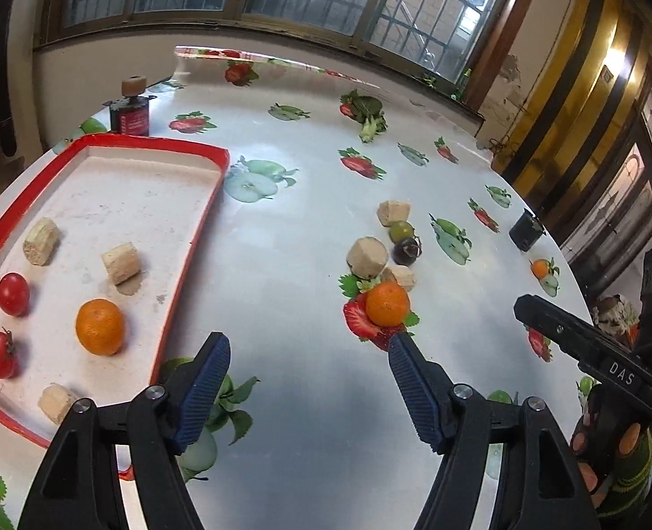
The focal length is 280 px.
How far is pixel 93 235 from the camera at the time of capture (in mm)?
174

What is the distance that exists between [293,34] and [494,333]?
1409 millimetres

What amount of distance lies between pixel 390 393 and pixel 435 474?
7.9 cm

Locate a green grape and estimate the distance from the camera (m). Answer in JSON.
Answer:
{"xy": [402, 230], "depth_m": 0.286}

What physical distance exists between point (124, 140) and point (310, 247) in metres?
0.251

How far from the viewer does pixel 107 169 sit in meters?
0.225

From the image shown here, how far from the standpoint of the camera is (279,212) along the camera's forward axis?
0.270 meters

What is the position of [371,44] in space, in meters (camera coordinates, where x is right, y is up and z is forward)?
(0.248, 1.088, 1.031)

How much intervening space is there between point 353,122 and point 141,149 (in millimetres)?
439

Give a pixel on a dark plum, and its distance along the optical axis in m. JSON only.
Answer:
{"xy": [406, 251], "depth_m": 0.260}

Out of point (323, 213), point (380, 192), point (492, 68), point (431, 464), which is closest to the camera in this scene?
point (431, 464)

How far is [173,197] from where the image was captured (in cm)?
23.3

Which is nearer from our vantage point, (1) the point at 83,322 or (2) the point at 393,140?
(1) the point at 83,322

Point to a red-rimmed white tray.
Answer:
(197, 221)

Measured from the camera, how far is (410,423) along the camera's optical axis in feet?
0.570

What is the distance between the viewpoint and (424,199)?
15.85 inches

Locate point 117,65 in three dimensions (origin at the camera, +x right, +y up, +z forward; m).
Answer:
(-1.094, 1.083, 0.858)

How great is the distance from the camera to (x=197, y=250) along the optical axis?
8.19 inches

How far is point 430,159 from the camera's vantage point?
21.75 inches

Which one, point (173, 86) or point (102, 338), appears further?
point (173, 86)
